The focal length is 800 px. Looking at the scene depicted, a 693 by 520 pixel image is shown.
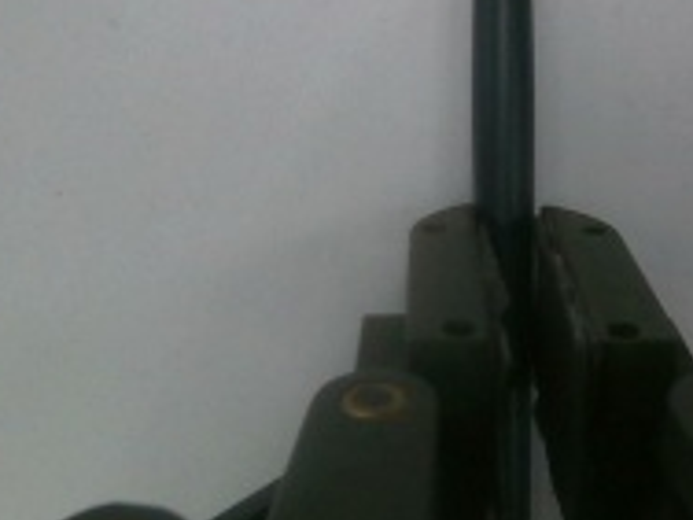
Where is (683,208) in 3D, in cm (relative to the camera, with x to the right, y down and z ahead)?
(4.9, -0.7, 11.0)

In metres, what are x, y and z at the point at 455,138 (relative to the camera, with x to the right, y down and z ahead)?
(0.015, -0.017, 0.108)

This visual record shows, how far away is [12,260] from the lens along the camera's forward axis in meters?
0.12

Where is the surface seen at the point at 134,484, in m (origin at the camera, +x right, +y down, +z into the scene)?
(-0.030, 0.032, 0.119)

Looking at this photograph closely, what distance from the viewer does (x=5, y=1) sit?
114 millimetres

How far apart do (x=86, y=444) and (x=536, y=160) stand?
7.5 centimetres

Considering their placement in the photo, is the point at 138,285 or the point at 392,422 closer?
the point at 392,422

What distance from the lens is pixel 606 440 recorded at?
0.244 feet

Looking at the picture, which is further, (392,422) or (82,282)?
(82,282)

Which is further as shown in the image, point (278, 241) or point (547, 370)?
point (278, 241)

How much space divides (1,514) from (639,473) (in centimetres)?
9.0

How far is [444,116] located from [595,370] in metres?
0.05

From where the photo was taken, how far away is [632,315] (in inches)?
3.00

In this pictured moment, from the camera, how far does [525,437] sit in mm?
96

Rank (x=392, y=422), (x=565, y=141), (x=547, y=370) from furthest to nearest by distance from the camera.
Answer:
(x=565, y=141) > (x=547, y=370) > (x=392, y=422)

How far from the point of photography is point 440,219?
0.10 metres

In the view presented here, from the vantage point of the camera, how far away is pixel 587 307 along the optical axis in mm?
78

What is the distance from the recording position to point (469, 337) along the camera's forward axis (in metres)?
0.07

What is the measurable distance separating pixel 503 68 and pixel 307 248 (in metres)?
0.04

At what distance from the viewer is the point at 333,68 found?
0.366ft

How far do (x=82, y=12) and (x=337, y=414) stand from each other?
75 millimetres

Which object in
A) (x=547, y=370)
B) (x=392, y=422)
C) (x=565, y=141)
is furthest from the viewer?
(x=565, y=141)
